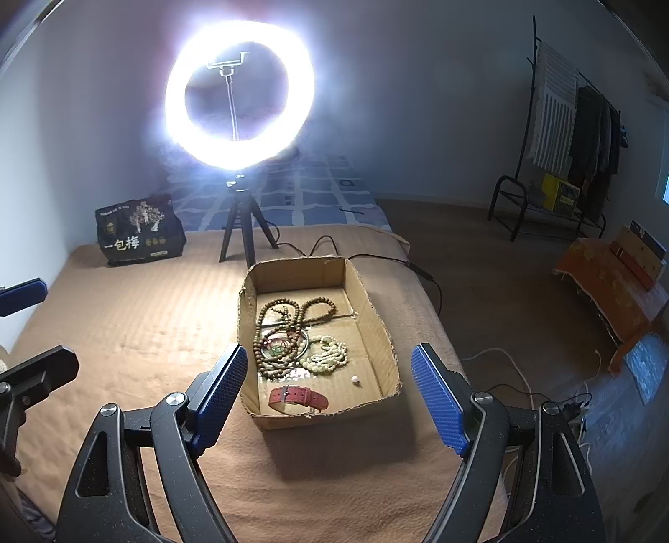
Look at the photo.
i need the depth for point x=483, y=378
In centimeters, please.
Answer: ~64.4 cm.
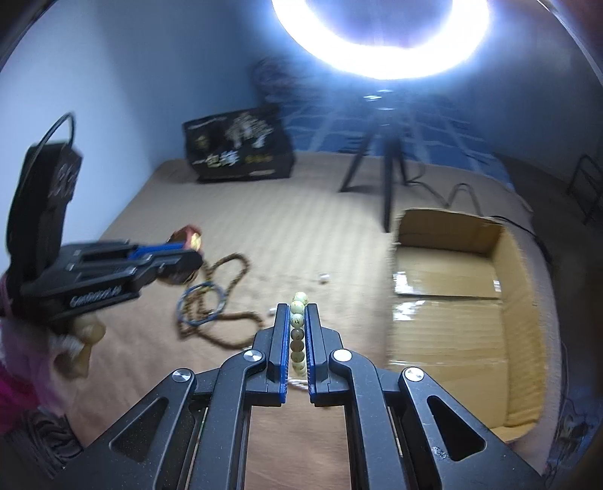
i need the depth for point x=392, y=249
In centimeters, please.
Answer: ~22.4 cm.
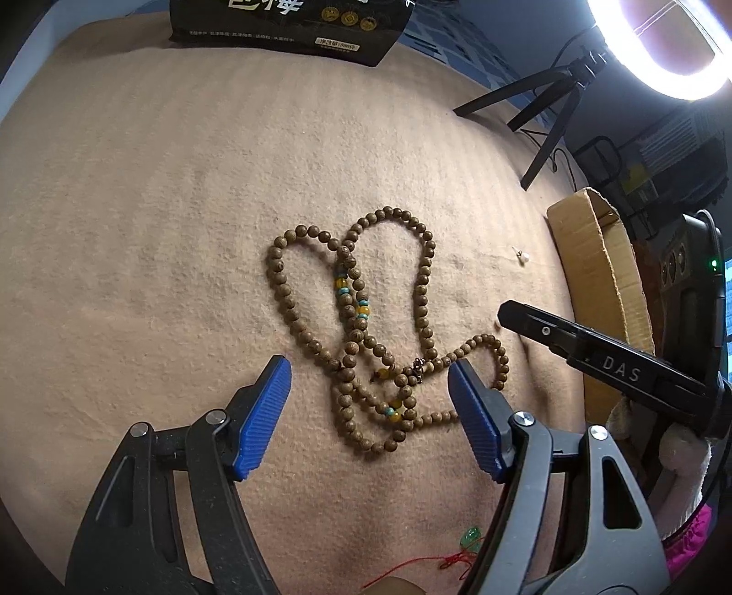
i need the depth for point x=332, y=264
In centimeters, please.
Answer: ~15.1 cm.
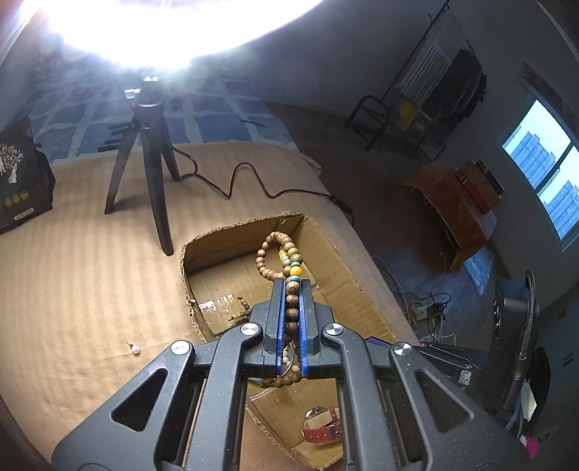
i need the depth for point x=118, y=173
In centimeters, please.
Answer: ~20.4 cm.
